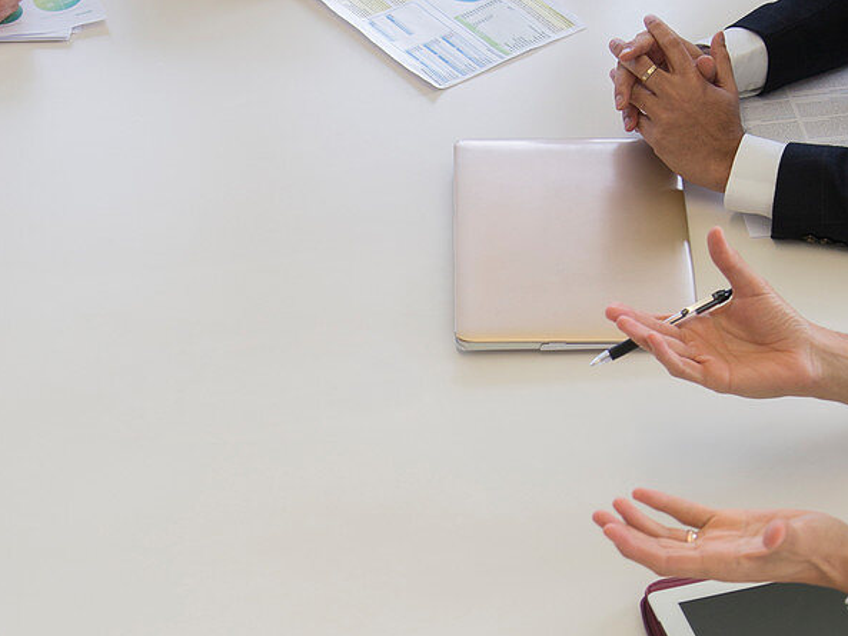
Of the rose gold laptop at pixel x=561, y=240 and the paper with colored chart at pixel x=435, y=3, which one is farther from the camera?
paper with colored chart
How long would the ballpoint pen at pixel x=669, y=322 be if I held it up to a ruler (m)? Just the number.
0.13
